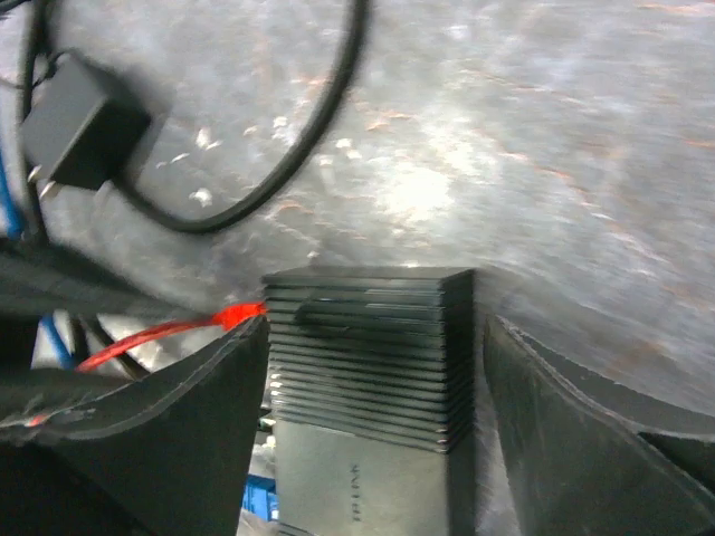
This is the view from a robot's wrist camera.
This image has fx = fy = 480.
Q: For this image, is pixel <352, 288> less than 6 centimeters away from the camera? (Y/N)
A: N.
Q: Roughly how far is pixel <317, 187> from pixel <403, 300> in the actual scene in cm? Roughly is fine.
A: 7 centimeters.
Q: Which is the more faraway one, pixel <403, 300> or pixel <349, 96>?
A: Pixel <349, 96>.
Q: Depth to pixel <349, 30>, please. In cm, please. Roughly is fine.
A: 17 centimeters.
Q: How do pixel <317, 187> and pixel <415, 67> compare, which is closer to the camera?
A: Pixel <415, 67>.
